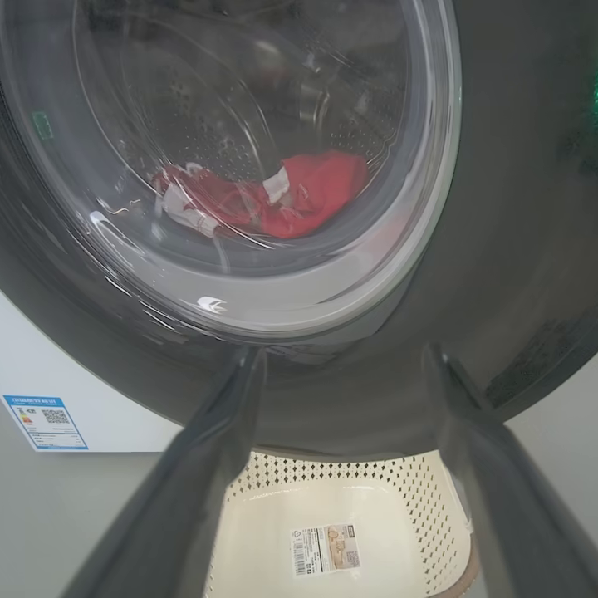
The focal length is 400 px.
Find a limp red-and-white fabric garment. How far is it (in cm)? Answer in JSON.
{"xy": [282, 206], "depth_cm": 42.2}
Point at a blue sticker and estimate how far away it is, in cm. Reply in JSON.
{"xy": [39, 412], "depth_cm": 47.5}
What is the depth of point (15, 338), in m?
0.402
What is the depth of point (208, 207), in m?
0.407
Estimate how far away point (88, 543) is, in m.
0.461
